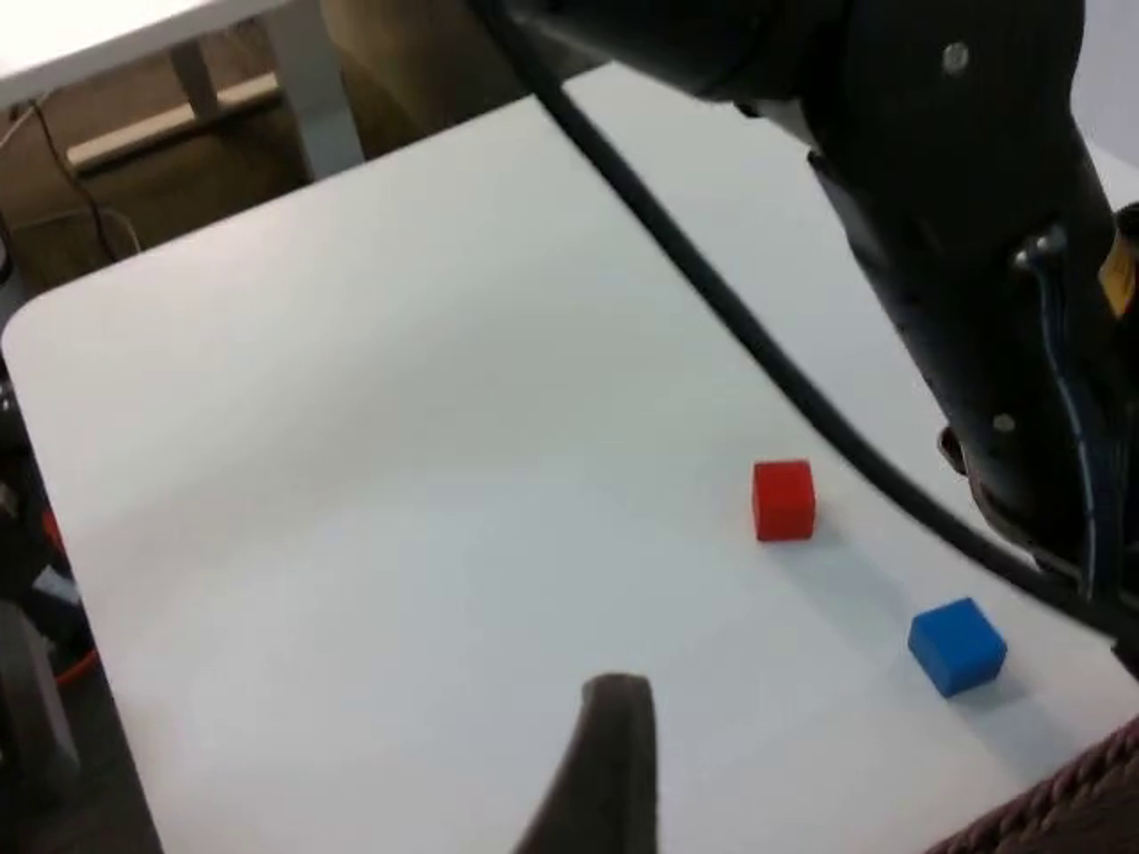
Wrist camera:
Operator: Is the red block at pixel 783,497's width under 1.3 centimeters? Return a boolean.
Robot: False
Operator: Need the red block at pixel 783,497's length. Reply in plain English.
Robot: About 4.2 centimeters, I think.
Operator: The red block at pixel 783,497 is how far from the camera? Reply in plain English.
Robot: Depth: 54.6 centimeters.
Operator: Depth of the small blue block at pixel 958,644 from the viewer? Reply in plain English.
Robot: I'd estimate 48.6 centimeters.
